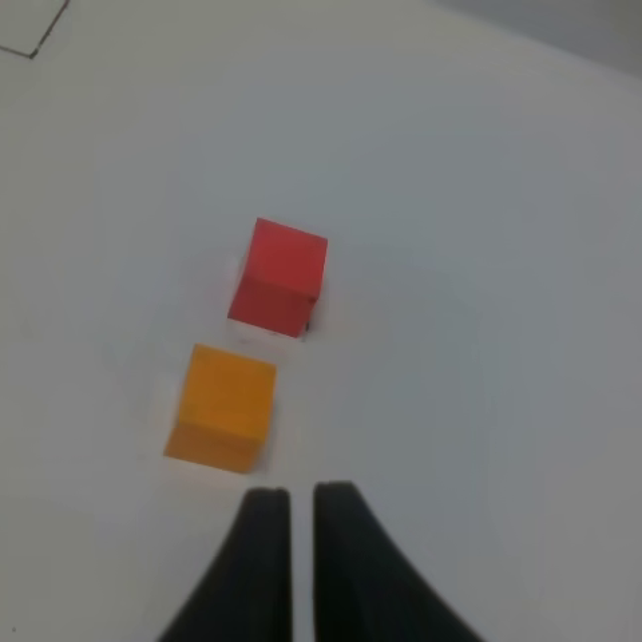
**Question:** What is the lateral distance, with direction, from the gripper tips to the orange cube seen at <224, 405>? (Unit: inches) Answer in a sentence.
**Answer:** The lateral move that lines the hand up with the orange cube seen at <224, 405> is 0.6 in to the left.

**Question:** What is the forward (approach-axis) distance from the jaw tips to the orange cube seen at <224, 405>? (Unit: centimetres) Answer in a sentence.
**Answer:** The orange cube seen at <224, 405> lies ahead of the gripper tips, along the gripper axis, by 21.2 cm.

